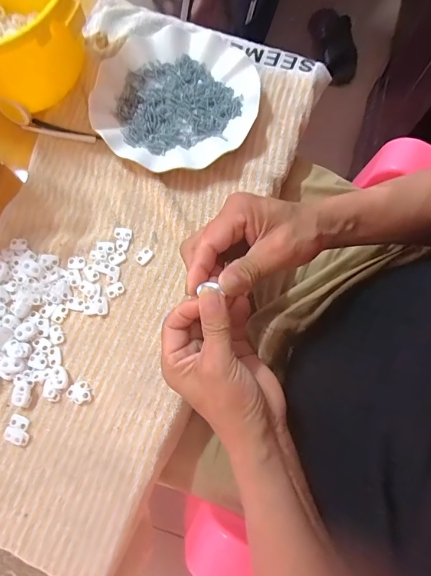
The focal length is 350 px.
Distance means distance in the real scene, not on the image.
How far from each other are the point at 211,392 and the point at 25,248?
25.5cm

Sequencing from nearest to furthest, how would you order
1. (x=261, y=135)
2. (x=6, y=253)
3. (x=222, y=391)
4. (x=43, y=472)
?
(x=222, y=391) → (x=43, y=472) → (x=6, y=253) → (x=261, y=135)

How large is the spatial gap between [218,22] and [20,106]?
0.866 m

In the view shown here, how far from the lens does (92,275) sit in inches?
14.10

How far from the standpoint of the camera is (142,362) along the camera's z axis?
33.8 centimetres

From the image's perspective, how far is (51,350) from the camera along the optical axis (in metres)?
0.334

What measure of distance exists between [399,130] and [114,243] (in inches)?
35.15

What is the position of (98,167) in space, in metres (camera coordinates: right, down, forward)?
(-0.133, -0.135, 0.389)

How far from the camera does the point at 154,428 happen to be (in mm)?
322

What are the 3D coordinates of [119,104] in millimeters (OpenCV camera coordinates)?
(-112, -209, 402)

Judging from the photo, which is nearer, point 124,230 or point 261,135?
point 124,230

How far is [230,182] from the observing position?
15.61 inches

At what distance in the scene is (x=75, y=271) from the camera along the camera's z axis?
35.8cm

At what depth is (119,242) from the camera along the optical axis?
1.204 feet

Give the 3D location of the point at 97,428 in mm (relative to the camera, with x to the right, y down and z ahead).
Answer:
(-112, 132, 319)

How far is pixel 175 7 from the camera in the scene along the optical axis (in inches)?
46.94

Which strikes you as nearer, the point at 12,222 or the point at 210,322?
the point at 210,322

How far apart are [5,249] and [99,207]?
111 mm

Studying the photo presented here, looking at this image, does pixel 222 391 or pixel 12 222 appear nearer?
pixel 222 391

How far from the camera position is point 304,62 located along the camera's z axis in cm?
44.5

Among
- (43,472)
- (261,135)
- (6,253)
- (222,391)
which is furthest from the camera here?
(261,135)

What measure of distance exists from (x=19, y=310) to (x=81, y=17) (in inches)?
11.84

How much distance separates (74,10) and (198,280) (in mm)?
299
